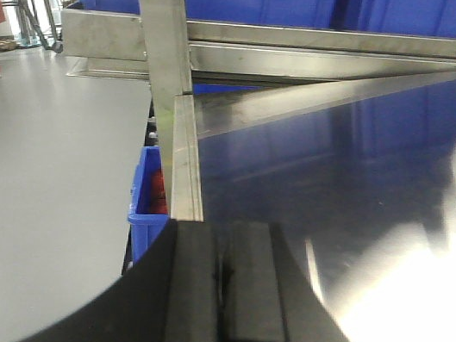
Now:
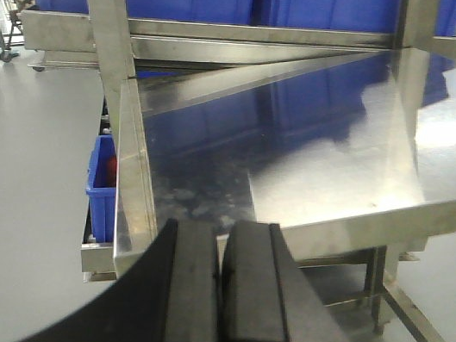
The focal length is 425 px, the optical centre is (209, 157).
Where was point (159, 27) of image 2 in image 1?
[223, 31]
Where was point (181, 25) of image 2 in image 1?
[250, 29]
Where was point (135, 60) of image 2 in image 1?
[193, 72]
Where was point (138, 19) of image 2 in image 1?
[199, 21]
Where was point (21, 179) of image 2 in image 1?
[64, 179]
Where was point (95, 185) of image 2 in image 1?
[138, 210]
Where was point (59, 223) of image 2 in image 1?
[100, 231]
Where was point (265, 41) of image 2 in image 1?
[353, 51]
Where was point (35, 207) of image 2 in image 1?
[77, 210]
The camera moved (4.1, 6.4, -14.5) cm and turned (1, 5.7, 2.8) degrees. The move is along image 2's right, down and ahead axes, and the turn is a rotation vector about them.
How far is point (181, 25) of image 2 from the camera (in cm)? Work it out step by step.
Same point in image 1: (250, 29)
Lens distortion: small
With the camera's turn undone = (250, 29) rotated by (-1, -5.7, -2.8) degrees = (201, 37)
Disparity in x = 201 - 181 = 20 px
Pixels from centre = 201 - 209 = -8 px
Depth = (focal length * move right - pixels from centre * move ahead) / disparity = (425 * 4.1 - (-8) * (-14.5)) / 20 = (1742.5 - 116) / 20 = 1626.5 / 20 = 81.3 cm
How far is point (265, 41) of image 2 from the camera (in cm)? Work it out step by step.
Same point in image 1: (353, 51)
Lens distortion: small
With the camera's turn undone = (353, 51) rotated by (-1, -5.7, -2.8) degrees = (302, 56)
Disparity in x = 302 - 265 = 37 px
Pixels from centre = 302 - 209 = 93 px
Depth = (focal length * move right - pixels from centre * move ahead) / disparity = (425 * 4.1 - 93 * (-14.5)) / 37 = (1742.5 - (-1348.5)) / 37 = 3091 / 37 = 83.5 cm
